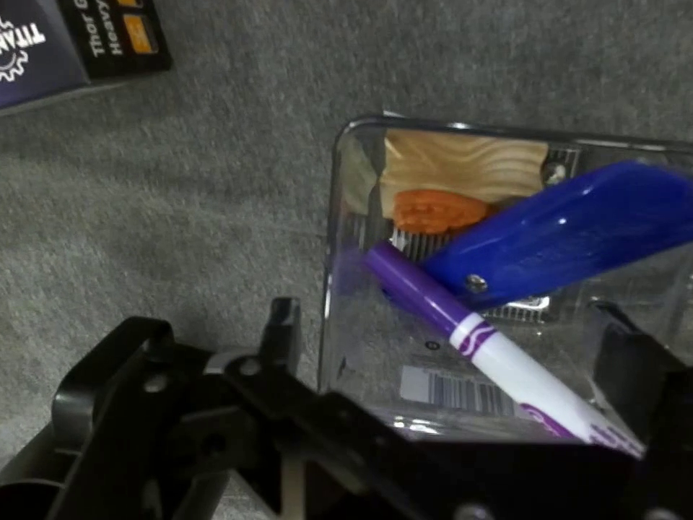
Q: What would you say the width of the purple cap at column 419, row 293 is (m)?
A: 0.015 metres
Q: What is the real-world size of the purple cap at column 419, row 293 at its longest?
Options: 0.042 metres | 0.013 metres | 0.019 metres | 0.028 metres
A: 0.042 metres
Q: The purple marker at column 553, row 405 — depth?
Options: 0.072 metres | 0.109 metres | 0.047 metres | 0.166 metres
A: 0.166 metres
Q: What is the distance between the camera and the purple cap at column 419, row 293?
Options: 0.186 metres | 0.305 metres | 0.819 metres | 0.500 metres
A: 0.186 metres
